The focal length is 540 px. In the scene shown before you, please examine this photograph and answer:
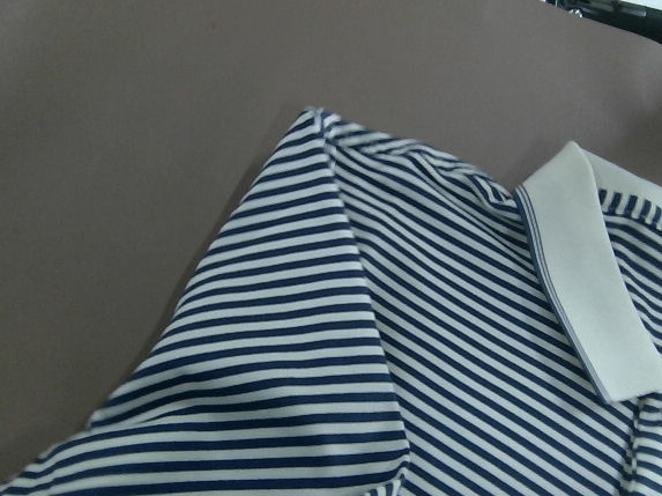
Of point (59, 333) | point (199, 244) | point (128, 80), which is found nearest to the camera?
point (59, 333)

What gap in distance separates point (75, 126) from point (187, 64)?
2.25 inches

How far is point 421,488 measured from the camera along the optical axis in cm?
18.9

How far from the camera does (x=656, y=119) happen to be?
288 millimetres

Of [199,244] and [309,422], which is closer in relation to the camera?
[309,422]

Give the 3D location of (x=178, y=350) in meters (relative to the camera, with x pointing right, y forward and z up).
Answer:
(-0.053, 0.185, -0.036)

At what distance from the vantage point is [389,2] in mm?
283

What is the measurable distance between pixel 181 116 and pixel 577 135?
0.19 m

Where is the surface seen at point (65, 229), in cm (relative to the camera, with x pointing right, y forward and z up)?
(-10.2, 20.5, 0.7)

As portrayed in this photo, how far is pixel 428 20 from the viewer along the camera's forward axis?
28.3cm

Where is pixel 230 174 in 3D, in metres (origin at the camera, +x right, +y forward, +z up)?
(-0.043, 0.228, 0.031)

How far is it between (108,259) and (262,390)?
8.0 centimetres

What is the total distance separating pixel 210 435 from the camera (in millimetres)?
172

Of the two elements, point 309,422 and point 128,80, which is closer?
point 309,422

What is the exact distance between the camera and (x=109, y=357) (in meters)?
0.19

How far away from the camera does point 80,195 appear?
211 millimetres

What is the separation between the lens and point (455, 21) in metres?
0.29

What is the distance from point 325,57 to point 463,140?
7.8cm

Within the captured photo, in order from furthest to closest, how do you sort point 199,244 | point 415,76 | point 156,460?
point 415,76, point 199,244, point 156,460

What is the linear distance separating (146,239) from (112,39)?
0.10m

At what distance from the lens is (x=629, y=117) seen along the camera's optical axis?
285 millimetres
